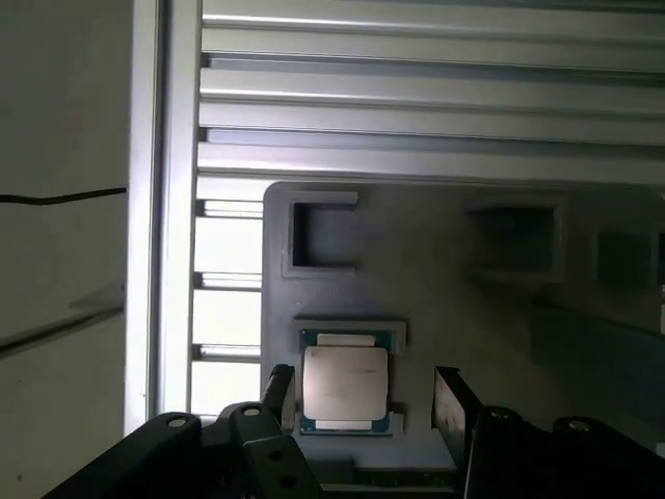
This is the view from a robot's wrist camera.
At what distance from the camera does point <548, 296> appear? Roughly is fine. 0.22m
Depth estimate for point <403, 436>, please. Roughly is fine. 0.22m
How far apart, point to point, are point <145, 38> and point <640, 32>? Roughly is fine. 0.27m
